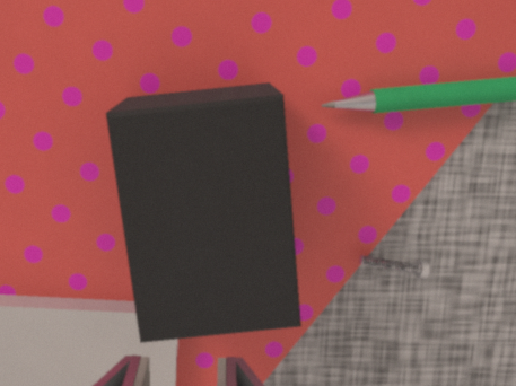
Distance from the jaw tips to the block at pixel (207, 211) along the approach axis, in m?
Roughly 0.048 metres
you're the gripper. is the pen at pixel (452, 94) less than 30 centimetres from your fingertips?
Yes
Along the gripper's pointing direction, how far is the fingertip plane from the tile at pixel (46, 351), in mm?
Roughly 80 millimetres
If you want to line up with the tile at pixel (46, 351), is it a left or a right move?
Left
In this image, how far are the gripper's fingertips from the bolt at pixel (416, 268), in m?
Roughly 0.128 metres
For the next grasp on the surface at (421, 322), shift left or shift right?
Right
